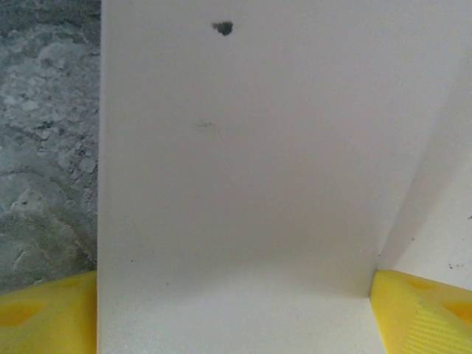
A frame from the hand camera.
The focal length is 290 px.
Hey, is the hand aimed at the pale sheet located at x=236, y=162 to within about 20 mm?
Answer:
No
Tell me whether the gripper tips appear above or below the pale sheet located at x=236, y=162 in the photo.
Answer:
Below
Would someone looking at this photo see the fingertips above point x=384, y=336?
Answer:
Yes
